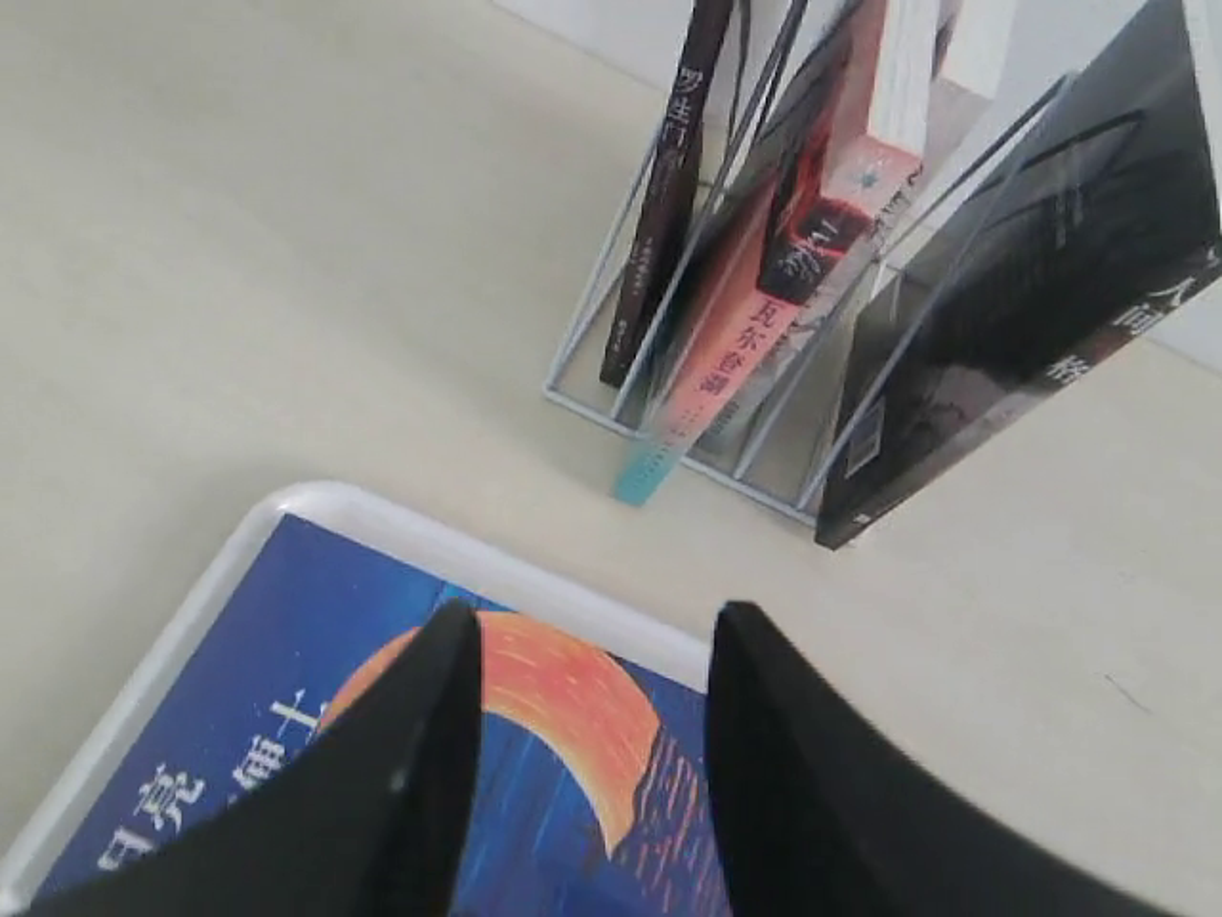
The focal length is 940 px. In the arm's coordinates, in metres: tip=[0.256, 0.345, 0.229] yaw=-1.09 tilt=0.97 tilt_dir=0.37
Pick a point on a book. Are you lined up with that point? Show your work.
Book: pixel (1100, 234)
Going straight down, the gripper lands at: (468, 916)
Offset right in the picture ≈ 0.177 m
Offset up in the picture ≈ 0.183 m
Picture right, in the arm's axes = (cos(yaw), sin(yaw)) = (cos(-1.09), sin(-1.09)) = (0.462, -0.887)
Picture up, in the arm's axes = (-sin(yaw), cos(yaw)) = (0.887, 0.462)
Move = offset right * picture right + offset up * picture up = 0.177 * (0.462, -0.887) + 0.183 * (0.887, 0.462) = (0.244, -0.072) m
New position = tip + move = (0.256, 0.345) + (0.244, -0.072) = (0.500, 0.273) m
Distance to move = sqrt(0.244^2 + (-0.072)^2) = 0.254 m
Lined up (within 0.02 m)? 0.254 >= 0.02, so no
